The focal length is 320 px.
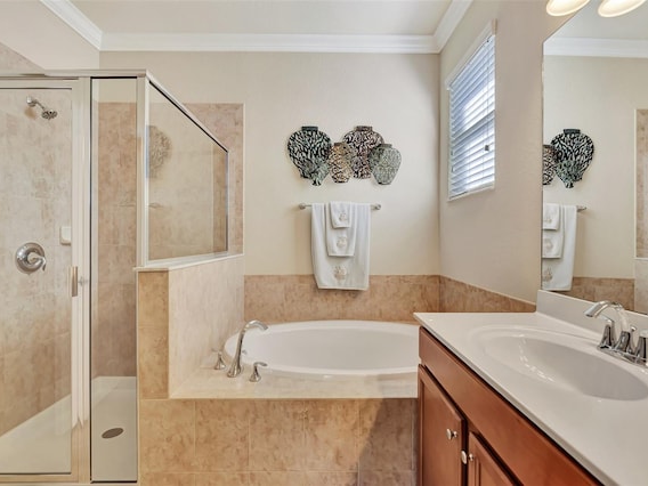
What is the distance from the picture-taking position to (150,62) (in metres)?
2.40

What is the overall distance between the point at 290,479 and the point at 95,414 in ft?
2.86

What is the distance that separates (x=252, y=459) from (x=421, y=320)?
885 millimetres

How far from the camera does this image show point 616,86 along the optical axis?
912 millimetres

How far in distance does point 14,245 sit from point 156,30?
5.67 feet

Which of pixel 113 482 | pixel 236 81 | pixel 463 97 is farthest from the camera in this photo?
pixel 236 81

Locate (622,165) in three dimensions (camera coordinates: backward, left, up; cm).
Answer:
(-89, -85, 22)

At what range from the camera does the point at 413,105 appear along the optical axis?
7.84 ft

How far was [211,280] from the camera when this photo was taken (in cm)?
175

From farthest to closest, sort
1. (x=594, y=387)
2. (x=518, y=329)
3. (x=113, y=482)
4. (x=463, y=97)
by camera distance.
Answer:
1. (x=463, y=97)
2. (x=113, y=482)
3. (x=518, y=329)
4. (x=594, y=387)

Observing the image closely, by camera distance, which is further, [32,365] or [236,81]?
[236,81]

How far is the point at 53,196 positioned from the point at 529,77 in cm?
224

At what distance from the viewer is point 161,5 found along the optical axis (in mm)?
2030

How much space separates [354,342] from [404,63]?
2095mm

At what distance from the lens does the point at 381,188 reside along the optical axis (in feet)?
7.85

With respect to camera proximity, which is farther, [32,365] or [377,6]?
[377,6]

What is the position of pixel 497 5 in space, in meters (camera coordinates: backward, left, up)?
(-1.53, -0.85, 1.16)

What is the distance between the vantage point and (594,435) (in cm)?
45

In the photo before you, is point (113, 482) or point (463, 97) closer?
point (113, 482)

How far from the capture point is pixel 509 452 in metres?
0.59

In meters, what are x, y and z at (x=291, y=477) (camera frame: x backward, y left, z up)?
(-1.27, 0.13, -0.94)

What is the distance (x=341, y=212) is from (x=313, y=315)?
81cm

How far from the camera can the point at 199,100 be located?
241 centimetres
